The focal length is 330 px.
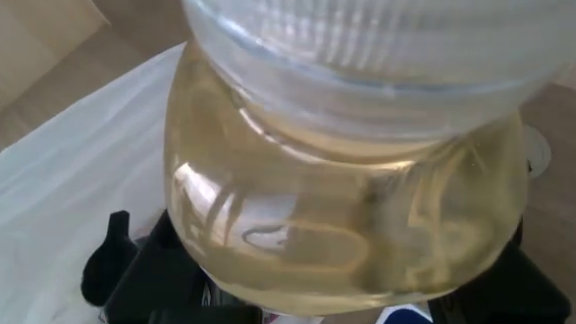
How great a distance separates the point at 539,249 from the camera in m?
0.23

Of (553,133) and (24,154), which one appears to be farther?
(553,133)

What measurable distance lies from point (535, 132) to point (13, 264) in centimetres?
43.2

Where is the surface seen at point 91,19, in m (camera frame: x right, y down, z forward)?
(-0.312, -0.226, 0.519)

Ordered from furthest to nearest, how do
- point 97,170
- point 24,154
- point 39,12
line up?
1. point 39,12
2. point 97,170
3. point 24,154

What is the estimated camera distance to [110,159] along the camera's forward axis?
0.25 metres

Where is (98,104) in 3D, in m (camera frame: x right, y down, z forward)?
(-0.128, -0.039, 0.220)

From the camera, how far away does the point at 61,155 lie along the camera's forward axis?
0.22 m

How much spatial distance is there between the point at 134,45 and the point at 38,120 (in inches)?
6.87

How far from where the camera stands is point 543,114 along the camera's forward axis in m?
0.29

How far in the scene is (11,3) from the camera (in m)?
0.45

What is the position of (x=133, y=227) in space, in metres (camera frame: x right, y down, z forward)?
(-0.141, 0.060, 0.300)

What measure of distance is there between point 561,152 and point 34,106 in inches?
24.97

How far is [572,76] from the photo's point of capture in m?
0.29

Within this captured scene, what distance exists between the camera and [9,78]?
1.583 feet

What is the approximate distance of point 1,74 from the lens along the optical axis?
0.47 metres

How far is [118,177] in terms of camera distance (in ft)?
0.90

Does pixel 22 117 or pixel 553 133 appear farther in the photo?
pixel 22 117

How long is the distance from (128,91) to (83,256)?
0.518 feet

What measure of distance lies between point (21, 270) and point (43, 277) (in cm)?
1.8

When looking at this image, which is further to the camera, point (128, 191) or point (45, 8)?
point (45, 8)

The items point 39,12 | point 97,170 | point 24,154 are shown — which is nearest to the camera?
point 24,154

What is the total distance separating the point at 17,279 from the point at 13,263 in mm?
15
